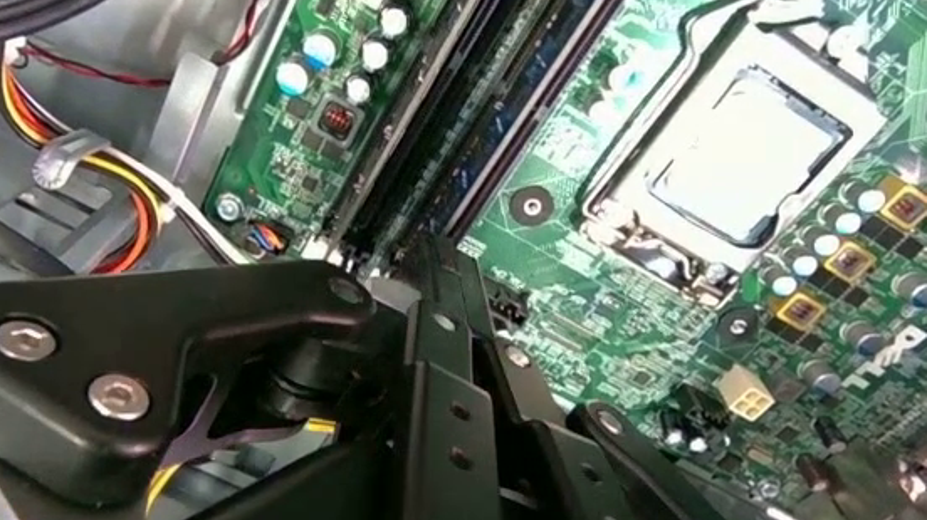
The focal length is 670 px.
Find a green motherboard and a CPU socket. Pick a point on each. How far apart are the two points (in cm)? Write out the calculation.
Green motherboard: at (615, 336), depth ≈ 20.5 cm
CPU socket: at (753, 121), depth ≈ 16.4 cm
Gap in the image plane ≈ 5.8 cm
Depth gap = 20.5 - 16.4 = 4.1 cm
Distance = √(gap in the image plane² + depth gap²) = √(5.8² + 4.1²) = 7.1 cm
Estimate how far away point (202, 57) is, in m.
0.176
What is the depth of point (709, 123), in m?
0.166
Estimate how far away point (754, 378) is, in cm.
20.2
